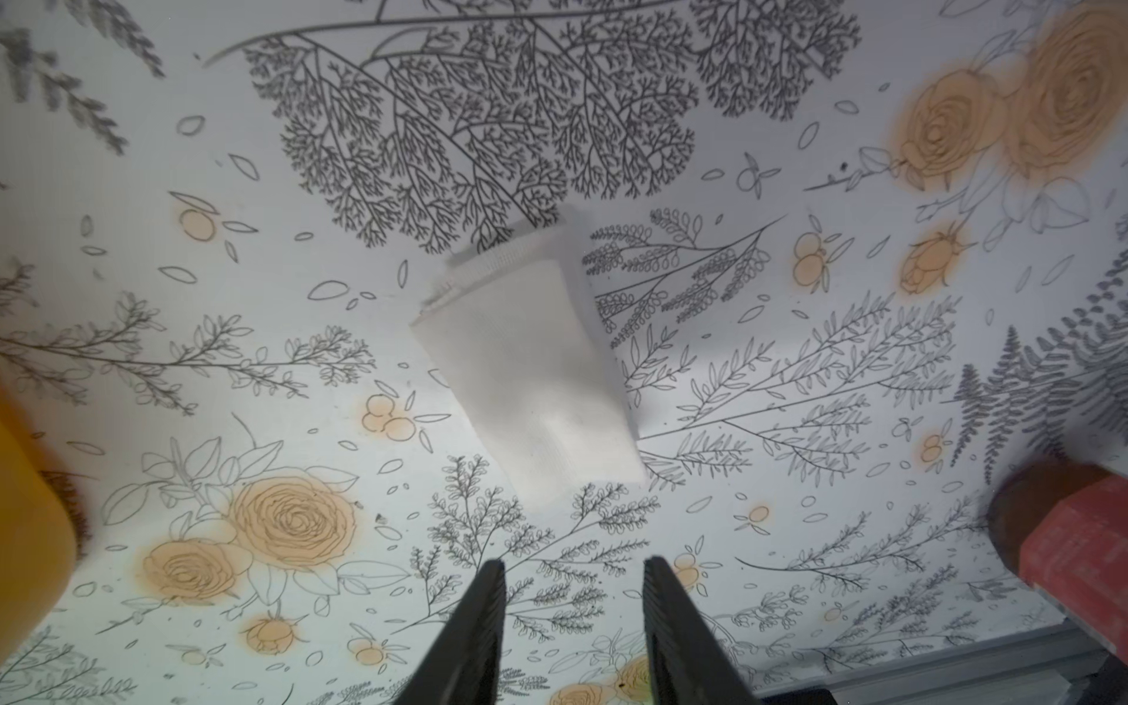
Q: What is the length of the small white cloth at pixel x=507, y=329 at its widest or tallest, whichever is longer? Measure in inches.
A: 3.5 inches.
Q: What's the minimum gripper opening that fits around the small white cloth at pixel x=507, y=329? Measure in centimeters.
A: 5.1 centimeters.
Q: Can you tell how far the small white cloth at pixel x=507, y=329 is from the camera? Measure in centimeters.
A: 12.1 centimeters.
